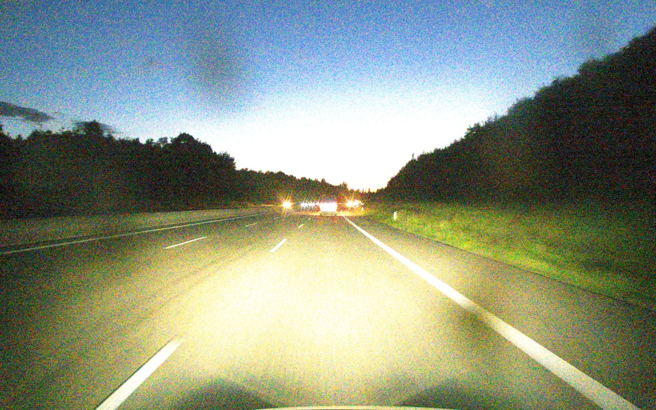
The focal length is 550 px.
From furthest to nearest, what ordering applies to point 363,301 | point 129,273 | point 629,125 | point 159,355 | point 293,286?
point 629,125
point 129,273
point 293,286
point 363,301
point 159,355

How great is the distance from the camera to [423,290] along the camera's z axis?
989 cm

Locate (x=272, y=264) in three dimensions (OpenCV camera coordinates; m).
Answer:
(-1.49, 1.47, 13.45)

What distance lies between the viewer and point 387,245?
67.0 feet

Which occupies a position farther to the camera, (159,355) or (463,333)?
(463,333)

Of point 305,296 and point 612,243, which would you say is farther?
point 612,243

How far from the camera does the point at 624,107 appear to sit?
106 ft

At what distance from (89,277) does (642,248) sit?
44.6 feet

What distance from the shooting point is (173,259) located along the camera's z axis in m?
14.6

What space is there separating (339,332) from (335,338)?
35 centimetres

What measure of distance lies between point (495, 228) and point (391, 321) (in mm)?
21094

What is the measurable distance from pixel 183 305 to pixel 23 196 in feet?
249

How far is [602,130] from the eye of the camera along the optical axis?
31214 mm

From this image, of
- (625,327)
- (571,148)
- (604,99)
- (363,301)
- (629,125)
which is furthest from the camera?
(604,99)

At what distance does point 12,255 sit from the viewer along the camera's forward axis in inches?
585

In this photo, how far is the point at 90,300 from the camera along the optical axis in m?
8.24

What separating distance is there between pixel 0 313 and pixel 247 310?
130 inches

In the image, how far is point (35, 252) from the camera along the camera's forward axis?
15.7m

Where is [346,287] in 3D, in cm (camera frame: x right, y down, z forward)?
(24, 150, 1010)

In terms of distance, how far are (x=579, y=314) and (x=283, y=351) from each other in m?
4.56

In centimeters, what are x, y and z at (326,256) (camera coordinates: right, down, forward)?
(-21, 152, 1614)

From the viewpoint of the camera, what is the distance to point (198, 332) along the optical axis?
6430 millimetres

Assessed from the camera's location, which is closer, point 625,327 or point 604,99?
point 625,327
